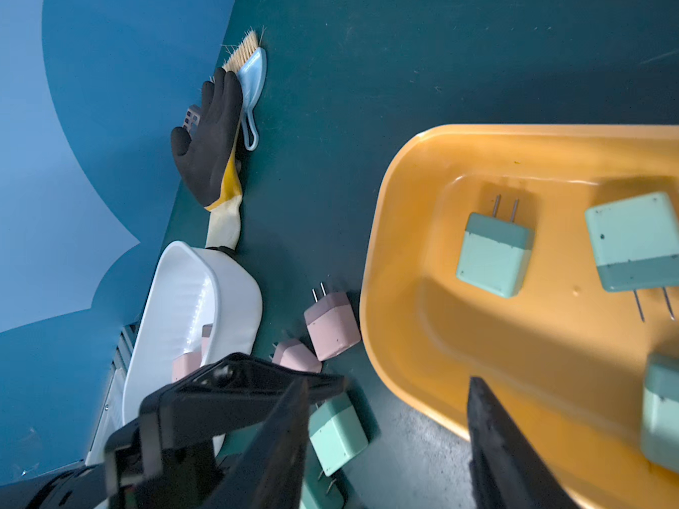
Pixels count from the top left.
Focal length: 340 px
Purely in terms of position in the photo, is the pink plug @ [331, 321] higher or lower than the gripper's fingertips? higher
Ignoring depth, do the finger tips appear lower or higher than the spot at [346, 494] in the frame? higher
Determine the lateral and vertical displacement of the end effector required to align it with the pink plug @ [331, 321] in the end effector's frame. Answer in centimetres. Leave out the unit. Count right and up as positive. (-4.9, -12.9)
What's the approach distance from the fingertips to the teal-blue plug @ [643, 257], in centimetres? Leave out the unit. 8.9
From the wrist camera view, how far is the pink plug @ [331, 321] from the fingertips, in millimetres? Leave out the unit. 219
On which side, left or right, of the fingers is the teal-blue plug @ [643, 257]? right
